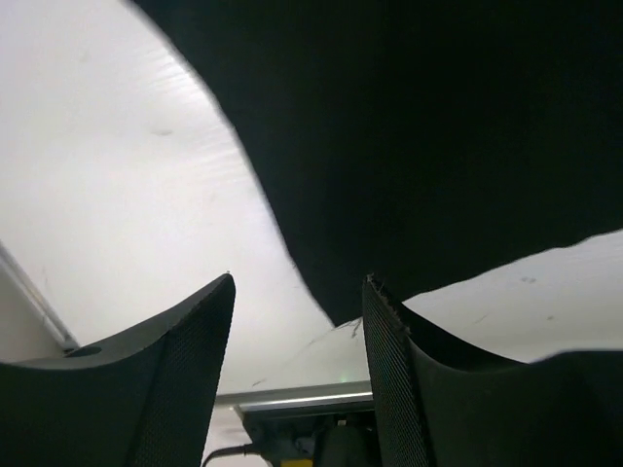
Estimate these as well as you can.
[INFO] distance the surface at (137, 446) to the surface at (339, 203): 196 millimetres
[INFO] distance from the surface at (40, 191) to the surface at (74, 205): 26 millimetres
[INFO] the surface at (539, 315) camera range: 277 millimetres
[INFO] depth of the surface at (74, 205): 278 millimetres
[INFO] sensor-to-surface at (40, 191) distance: 276 millimetres
